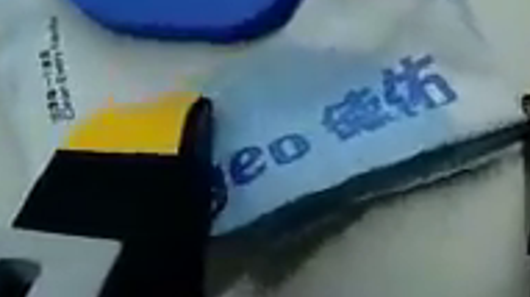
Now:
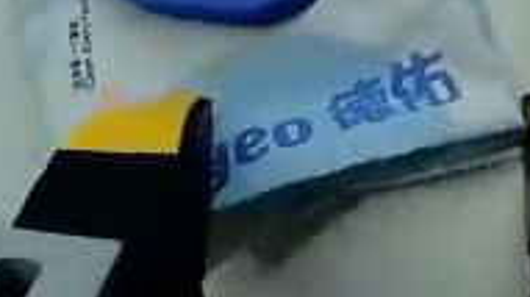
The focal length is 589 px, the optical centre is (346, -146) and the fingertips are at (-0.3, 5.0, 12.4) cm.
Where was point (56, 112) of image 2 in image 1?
[35, 145]
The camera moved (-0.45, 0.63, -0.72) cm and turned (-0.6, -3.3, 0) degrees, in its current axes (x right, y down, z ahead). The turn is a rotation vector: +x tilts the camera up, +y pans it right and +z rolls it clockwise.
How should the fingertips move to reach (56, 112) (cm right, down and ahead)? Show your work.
Match in image 1: (35, 145)
Lens distortion: too large to triangulate
Estimated depth ≈ 13.8 cm
Right of the camera ≈ -8.1 cm
Down from the camera ≈ 7.2 cm
Offset = (right, down, depth) - fingertips = (-8.1, 7.2, 13.8) - (-0.3, 5.0, 12.4) = (-7.8, 2.2, 1.4) cm
If I closed now, would that point be between the fingertips? no
